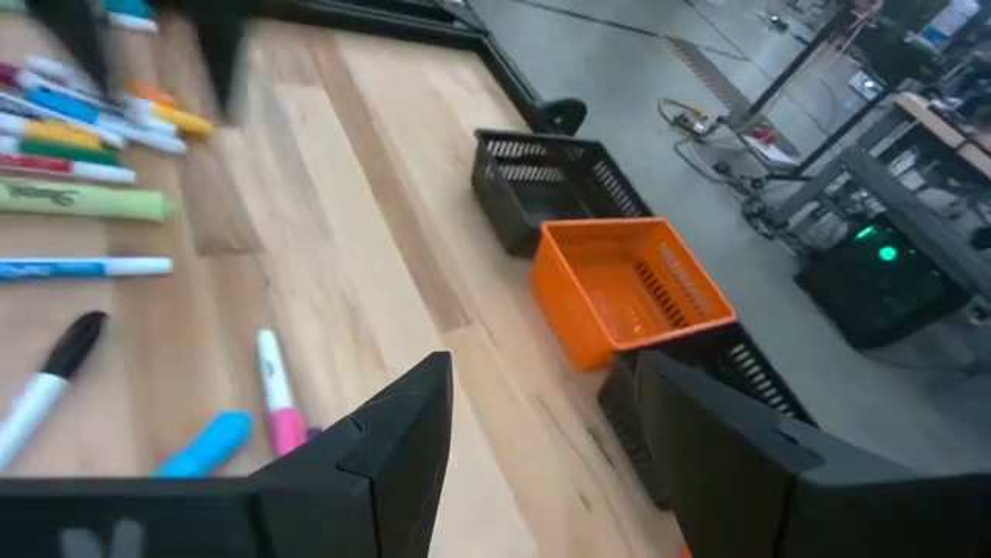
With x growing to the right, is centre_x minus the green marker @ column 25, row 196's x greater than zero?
yes

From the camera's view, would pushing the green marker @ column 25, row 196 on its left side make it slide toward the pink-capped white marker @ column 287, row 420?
yes

